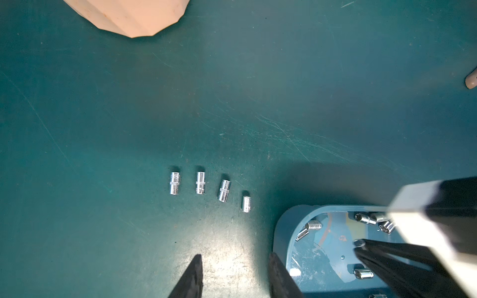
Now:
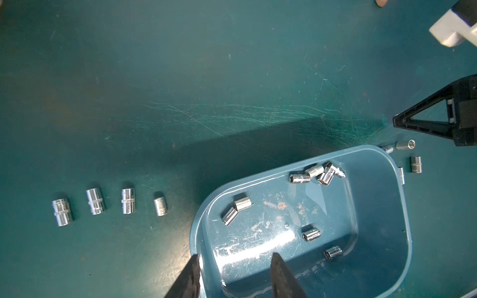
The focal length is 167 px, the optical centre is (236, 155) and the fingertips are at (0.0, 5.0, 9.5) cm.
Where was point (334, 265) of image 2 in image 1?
out of view
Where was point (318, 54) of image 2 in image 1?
[404, 114]
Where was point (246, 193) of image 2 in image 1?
[317, 217]
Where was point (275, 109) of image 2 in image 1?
[357, 151]
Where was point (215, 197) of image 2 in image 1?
[306, 215]
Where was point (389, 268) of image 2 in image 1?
out of view
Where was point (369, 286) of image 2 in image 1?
out of view
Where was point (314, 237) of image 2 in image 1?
[366, 277]
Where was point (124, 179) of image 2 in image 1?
[224, 171]
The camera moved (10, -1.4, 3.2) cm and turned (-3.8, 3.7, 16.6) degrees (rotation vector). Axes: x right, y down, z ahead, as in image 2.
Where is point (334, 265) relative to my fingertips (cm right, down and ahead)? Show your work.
Match in image 1: out of view, so can't triangulate
Depth ≈ 23.3 cm
Right of the camera ≈ 13.7 cm
Down from the camera ≈ 14.3 cm
From the fingertips = (right, down, depth) − fingertips = (13.7, 14.3, 23.3) − (0.0, 5.0, 9.5) = (13.7, 9.3, 13.8) cm
Between the fingers? no
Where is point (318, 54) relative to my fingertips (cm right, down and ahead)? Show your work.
Match in image 1: (404, 114)
Lens distortion: small
Corrected for the turn = (404, 114) rotated by (3.8, -3.7, -16.6) degrees = (369, 61)
Parallax in x = 369 − 318 = 51 px
Pixels from centre = 369 − 236 = 133 px
Depth = (focal length × move right − pixels from centre × move ahead) ÷ parallax = (167 × 10 − 133 × 3.2) ÷ 51 = (1670 − 425.6) ÷ 51 = 1244.4 ÷ 51 = 24.4 cm
Right of the camera ≈ 12.1 cm
Down from the camera ≈ -14.0 cm
From the fingertips = (right, down, depth) − fingertips = (12.1, -14.0, 24.4) − (0.0, 5.0, 9.5) = (12.1, -19.0, 14.9) cm
Between the fingers? no
